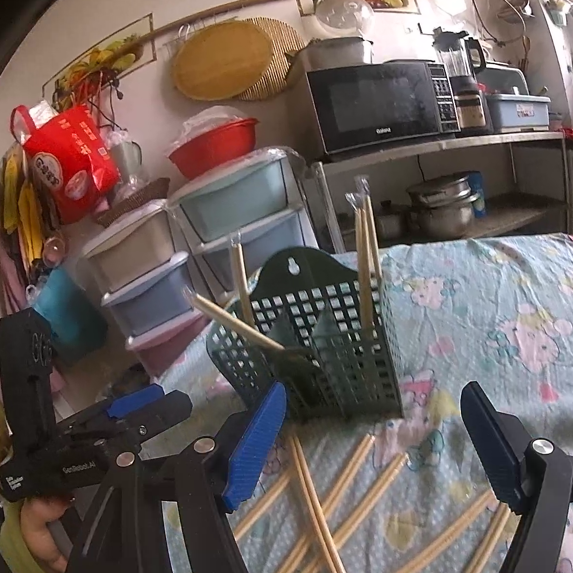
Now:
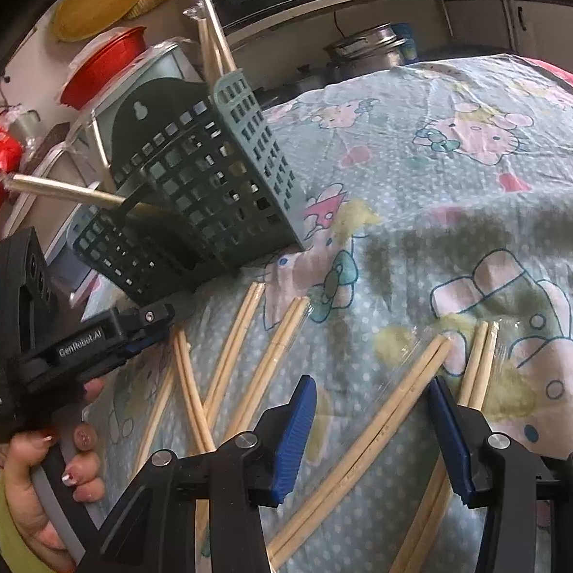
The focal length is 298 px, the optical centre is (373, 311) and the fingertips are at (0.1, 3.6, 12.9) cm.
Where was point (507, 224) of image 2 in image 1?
[537, 427]
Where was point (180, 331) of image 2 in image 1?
[299, 450]
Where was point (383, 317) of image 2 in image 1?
[456, 475]
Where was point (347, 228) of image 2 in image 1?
[439, 414]
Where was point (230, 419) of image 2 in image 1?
[341, 520]
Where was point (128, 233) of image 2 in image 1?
[273, 368]
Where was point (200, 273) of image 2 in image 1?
[318, 411]
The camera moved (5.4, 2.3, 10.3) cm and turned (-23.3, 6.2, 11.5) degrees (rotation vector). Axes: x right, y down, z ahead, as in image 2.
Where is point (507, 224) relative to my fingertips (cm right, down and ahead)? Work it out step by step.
Same point in image 1: (537, 427)
Lens distortion: too large to triangulate
Depth by eye ~ 13.8 cm
Right of the camera ~ 6.9 cm
Down from the camera ~ -4.5 cm
Offset = (right, down, depth) - fingertips = (6.9, -4.5, 13.8) - (0.1, 3.6, 12.9) = (6.8, -8.1, 0.9) cm
Is that point where the fingertips would close? no
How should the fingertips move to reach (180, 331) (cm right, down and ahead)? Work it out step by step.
Same point in image 1: (299, 450)
Lens distortion: too large to triangulate
Depth by eye ~ 17.9 cm
Right of the camera ~ -13.7 cm
Down from the camera ~ 1.4 cm
Offset = (right, down, depth) - fingertips = (-13.7, 1.4, 17.9) - (0.1, 3.6, 12.9) = (-13.8, -2.2, 5.0) cm
Is that point where the fingertips would close? no
